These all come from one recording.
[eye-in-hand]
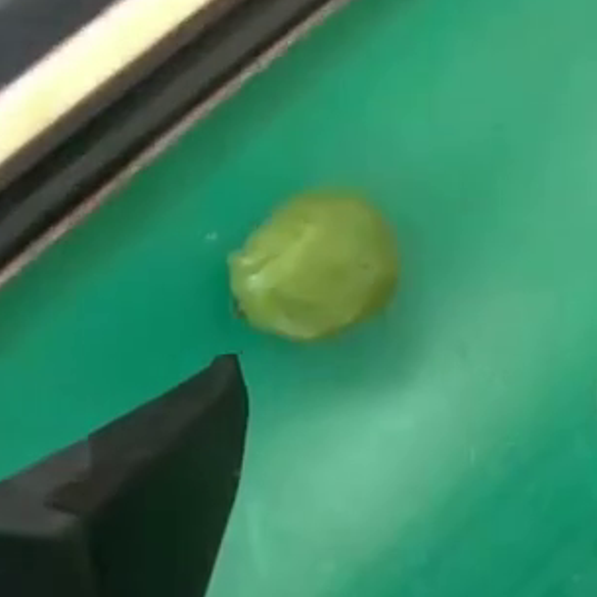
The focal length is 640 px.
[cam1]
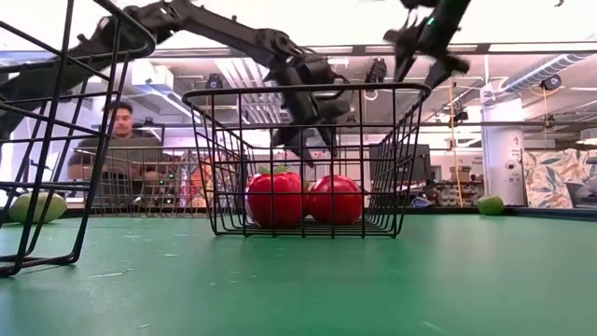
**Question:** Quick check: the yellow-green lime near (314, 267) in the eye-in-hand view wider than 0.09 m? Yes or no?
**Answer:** No.

